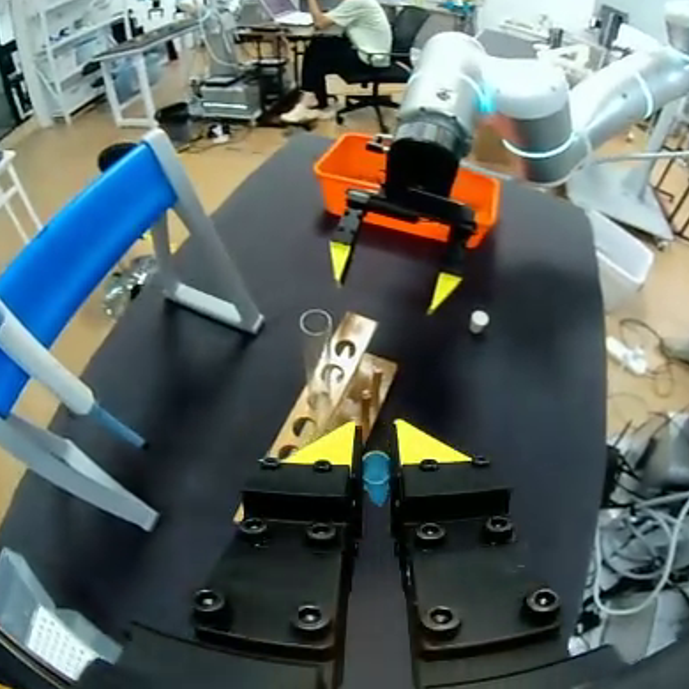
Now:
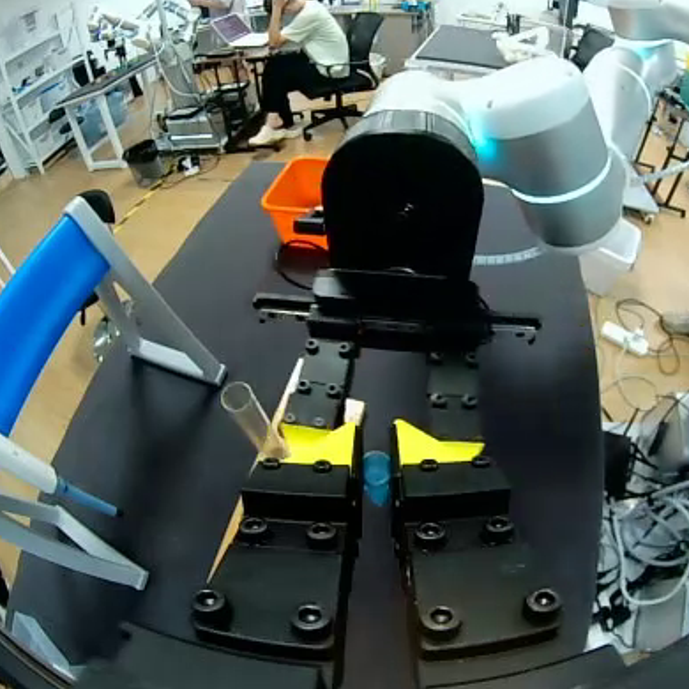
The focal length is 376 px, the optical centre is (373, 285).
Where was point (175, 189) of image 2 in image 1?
[203, 155]
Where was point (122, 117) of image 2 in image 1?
[156, 78]
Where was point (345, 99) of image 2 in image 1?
[381, 89]
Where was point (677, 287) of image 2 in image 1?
[680, 313]
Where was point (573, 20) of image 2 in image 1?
[612, 42]
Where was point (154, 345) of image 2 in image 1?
[191, 289]
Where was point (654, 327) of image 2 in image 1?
[654, 349]
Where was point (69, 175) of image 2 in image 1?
[96, 129]
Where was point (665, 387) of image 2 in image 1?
[657, 406]
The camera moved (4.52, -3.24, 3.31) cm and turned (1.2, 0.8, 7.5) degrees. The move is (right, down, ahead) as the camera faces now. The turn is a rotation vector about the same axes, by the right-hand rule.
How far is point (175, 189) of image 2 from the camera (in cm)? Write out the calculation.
Same point in image 1: (203, 155)
Lens distortion: too large to triangulate
Depth ≈ 217.2 cm
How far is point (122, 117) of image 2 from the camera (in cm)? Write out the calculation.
Same point in image 1: (156, 78)
Lens distortion: too large to triangulate
Depth ≈ 313.7 cm
